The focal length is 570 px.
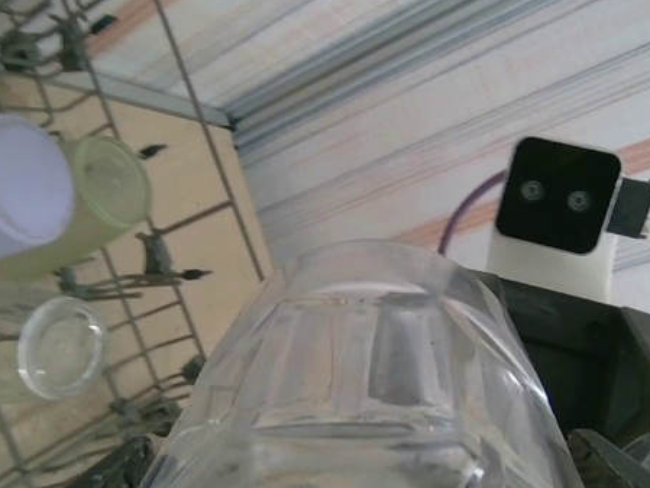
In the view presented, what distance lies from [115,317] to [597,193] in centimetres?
40.9

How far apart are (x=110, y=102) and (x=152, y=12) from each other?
0.341 ft

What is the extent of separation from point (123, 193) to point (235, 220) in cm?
38.4

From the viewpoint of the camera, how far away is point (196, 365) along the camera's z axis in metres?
0.474

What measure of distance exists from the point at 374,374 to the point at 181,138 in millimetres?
656

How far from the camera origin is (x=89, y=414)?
446mm

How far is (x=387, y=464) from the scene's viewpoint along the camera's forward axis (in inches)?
2.66

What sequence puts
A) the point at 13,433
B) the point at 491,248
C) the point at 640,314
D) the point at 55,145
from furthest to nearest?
the point at 13,433, the point at 55,145, the point at 491,248, the point at 640,314

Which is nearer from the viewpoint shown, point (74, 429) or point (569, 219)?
point (569, 219)

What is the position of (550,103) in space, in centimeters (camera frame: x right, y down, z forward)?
(27.8, -17.3, 68.8)

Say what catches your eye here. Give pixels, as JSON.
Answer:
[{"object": "clear cup", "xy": [369, 458]}]

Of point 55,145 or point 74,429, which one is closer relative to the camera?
point 55,145

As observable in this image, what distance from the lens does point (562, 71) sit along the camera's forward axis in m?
0.681

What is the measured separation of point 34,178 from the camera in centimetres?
26.7

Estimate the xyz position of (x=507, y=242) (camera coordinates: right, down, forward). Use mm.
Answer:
(75, -1, 228)

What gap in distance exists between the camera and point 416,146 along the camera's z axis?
76.0cm

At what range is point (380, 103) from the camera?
777 mm

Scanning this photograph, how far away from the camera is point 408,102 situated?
29.93 inches
